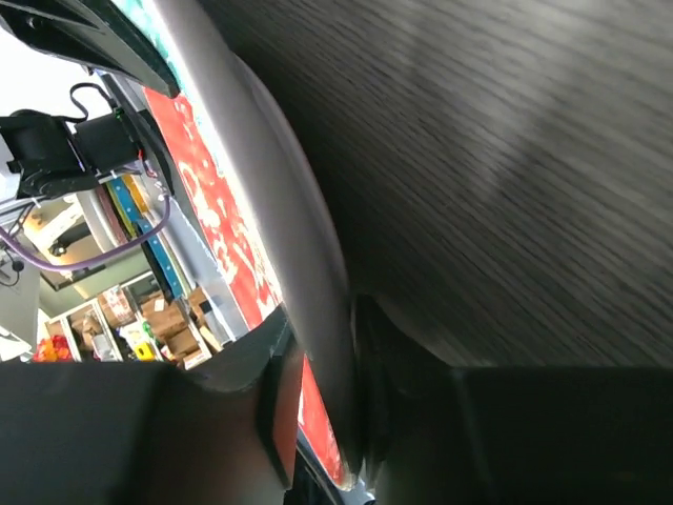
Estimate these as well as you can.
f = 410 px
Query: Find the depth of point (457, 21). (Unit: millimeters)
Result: 70 millimeters
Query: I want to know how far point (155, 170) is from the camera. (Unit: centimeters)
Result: 52.2 centimeters
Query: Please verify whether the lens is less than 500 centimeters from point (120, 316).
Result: Yes
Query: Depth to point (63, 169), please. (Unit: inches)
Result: 17.9 inches
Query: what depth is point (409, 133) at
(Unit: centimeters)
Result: 9.5 centimeters
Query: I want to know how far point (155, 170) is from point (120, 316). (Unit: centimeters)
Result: 334.2 centimeters
